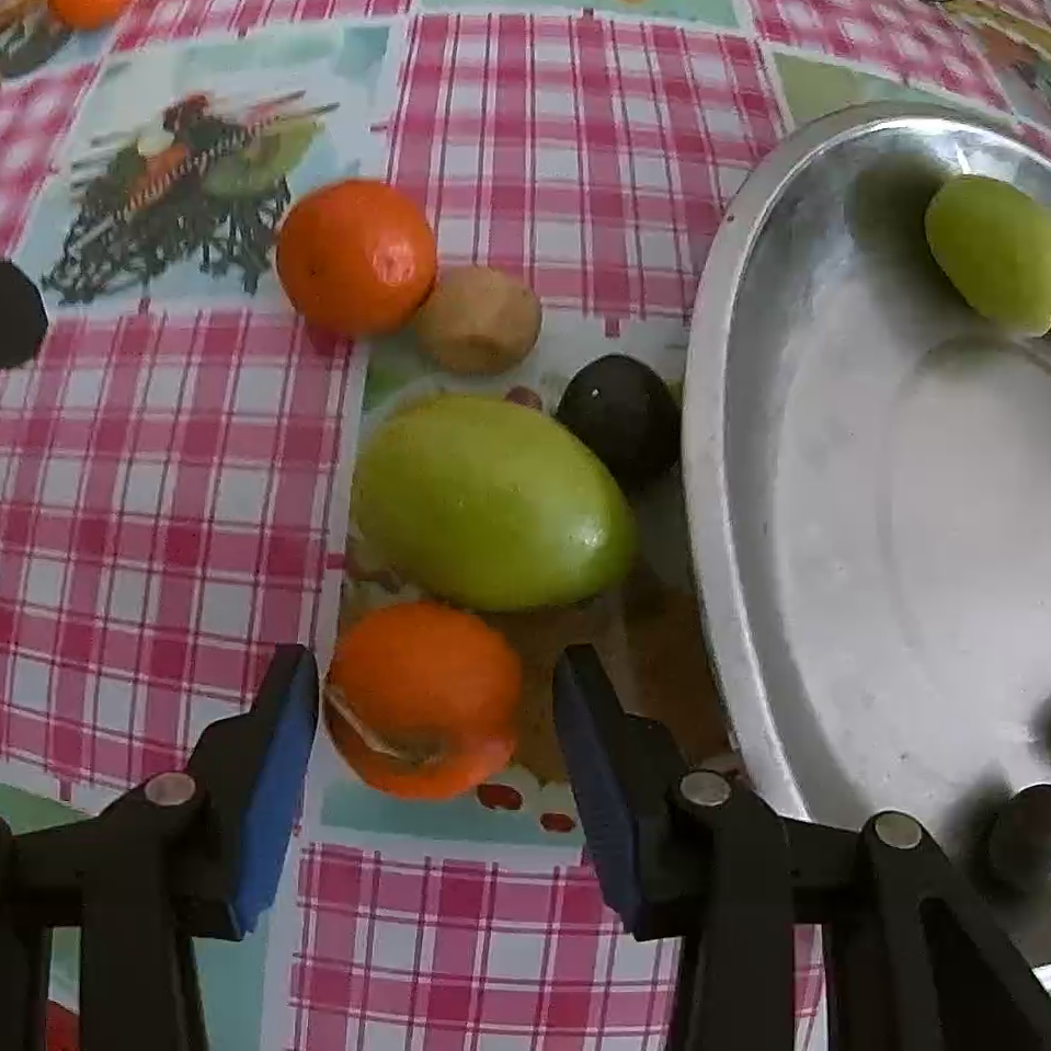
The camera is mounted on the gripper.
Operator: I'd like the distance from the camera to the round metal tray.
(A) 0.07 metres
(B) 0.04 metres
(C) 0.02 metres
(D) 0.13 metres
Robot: D
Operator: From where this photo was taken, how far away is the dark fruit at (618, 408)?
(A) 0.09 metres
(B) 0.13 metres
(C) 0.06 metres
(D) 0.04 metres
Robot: B
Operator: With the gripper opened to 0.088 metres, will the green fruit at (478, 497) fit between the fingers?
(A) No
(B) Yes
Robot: B
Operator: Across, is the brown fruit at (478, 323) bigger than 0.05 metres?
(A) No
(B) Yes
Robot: A
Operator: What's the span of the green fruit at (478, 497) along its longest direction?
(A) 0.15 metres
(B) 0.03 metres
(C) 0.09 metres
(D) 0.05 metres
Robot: D
